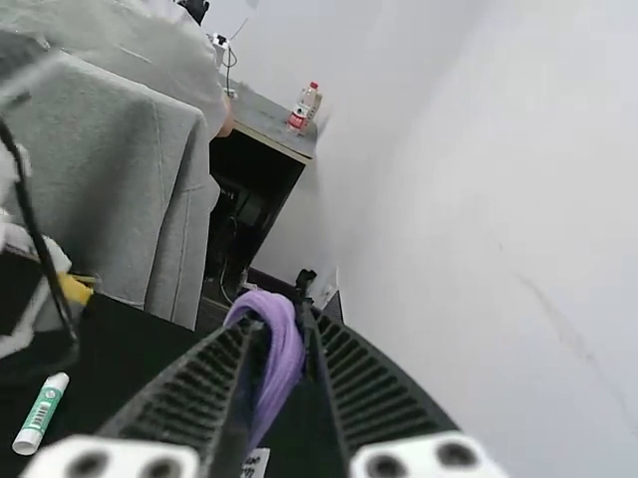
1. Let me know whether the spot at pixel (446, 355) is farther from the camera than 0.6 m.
yes
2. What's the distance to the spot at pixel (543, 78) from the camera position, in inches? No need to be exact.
approximately 41 in
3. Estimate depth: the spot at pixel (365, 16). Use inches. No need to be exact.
approximately 79 in
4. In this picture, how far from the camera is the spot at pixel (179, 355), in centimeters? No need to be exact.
approximately 58 cm
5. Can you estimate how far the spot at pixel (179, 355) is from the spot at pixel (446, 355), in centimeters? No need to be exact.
approximately 63 cm
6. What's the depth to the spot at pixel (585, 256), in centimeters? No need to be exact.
approximately 73 cm
